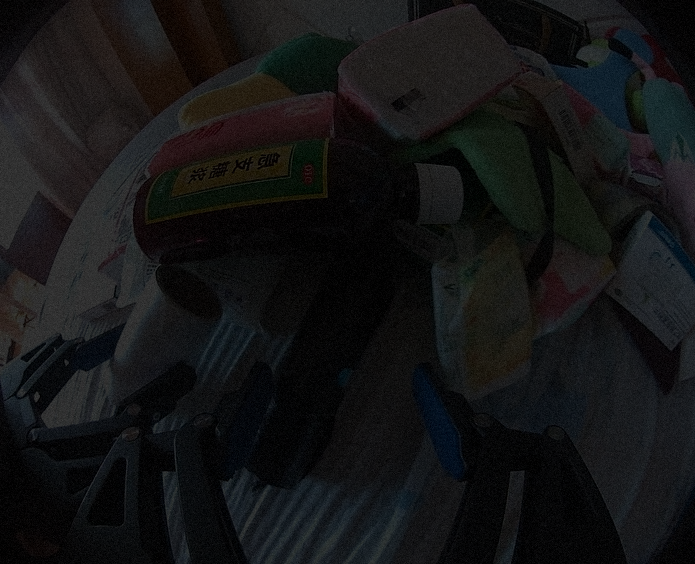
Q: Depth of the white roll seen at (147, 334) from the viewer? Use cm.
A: 9.4
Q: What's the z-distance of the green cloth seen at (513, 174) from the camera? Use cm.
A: 8.1
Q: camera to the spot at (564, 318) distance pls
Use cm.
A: 9.3
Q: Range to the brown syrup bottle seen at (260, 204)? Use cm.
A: 8.2
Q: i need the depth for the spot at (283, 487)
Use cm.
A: 10.0
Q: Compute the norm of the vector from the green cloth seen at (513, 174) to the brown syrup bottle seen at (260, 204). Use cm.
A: 9.5
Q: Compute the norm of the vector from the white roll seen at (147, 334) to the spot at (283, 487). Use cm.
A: 9.3
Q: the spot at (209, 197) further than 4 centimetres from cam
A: yes
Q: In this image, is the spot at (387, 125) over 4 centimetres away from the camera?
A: yes
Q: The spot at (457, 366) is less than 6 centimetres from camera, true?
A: no
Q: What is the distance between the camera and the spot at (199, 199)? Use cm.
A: 8.3
